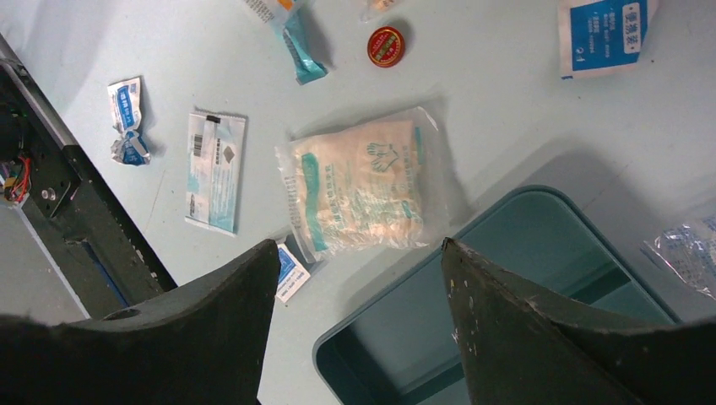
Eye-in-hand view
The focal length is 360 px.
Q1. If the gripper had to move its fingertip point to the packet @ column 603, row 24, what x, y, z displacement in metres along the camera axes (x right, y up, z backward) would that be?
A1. (0.137, 0.118, -0.052)

